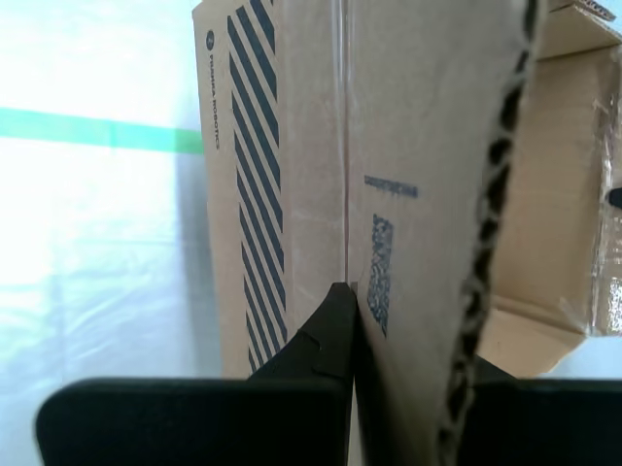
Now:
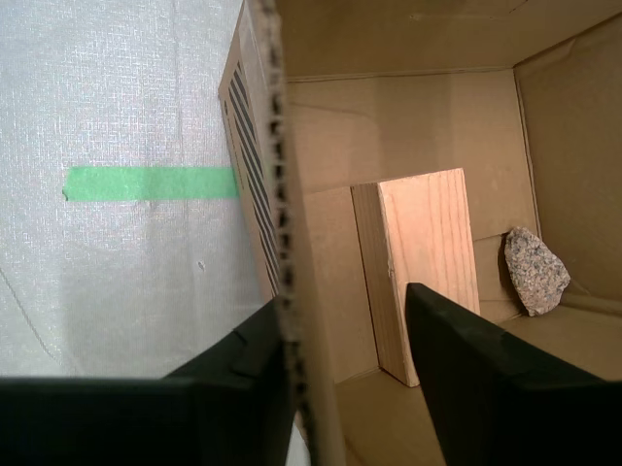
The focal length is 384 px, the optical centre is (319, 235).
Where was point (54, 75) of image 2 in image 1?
out of view
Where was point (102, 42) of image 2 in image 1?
out of view
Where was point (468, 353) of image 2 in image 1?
on the gripper
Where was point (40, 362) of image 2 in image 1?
out of view
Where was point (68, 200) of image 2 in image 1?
out of view
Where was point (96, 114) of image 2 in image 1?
out of view
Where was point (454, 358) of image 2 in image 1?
on the gripper
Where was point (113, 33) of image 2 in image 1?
out of view
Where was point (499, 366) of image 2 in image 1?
on the gripper
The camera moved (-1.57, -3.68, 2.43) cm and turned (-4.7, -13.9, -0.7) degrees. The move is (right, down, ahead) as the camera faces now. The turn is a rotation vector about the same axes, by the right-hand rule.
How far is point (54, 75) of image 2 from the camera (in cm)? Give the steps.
In image 1: out of view, so can't triangulate
Depth ~ 19.6 cm
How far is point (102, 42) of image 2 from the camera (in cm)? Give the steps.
In image 1: out of view, so can't triangulate
Depth ~ 20.4 cm
